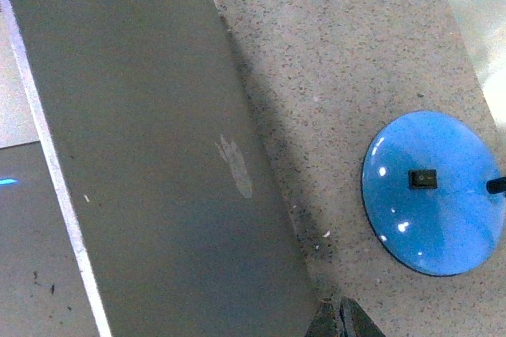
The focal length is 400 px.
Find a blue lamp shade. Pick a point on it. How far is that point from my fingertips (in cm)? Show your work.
Where the fingertips would meet: at (326, 311), depth ≈ 10.0 cm
Blue lamp shade: at (442, 231), depth ≈ 31.4 cm
Forward = object depth − fingertip depth = 31.4 − 10.0 = 21.4 cm
Right of the fingertips ≈ 10.8 cm
Down from the fingertips ≈ -1.5 cm
Straight-line distance = √(forward² + right² + down²) = √(21.4² + 10.8² + (-1.5)²) = 24.0 cm
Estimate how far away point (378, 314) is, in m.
0.30
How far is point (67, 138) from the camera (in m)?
0.08
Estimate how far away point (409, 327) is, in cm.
31.1
